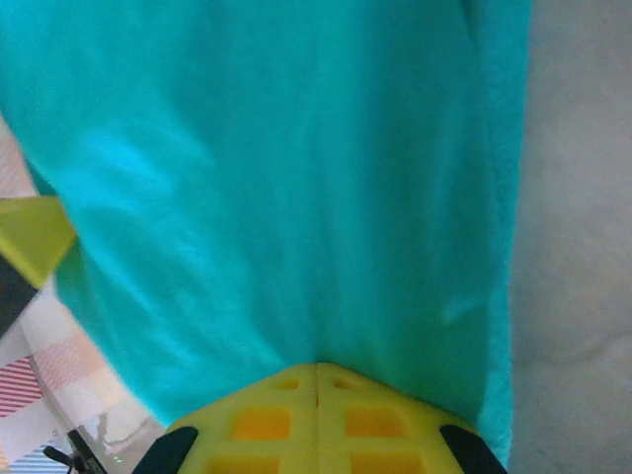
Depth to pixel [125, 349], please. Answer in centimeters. Around 15.8 cm.
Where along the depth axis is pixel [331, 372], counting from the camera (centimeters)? That's 8.3 cm.
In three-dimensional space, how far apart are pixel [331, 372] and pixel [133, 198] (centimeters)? About 9.1 cm apart.
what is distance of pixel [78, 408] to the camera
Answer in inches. Its depth is about 16.6 in.
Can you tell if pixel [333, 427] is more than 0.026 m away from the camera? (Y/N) Y
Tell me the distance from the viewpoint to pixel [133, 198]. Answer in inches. It's 5.2 in away.
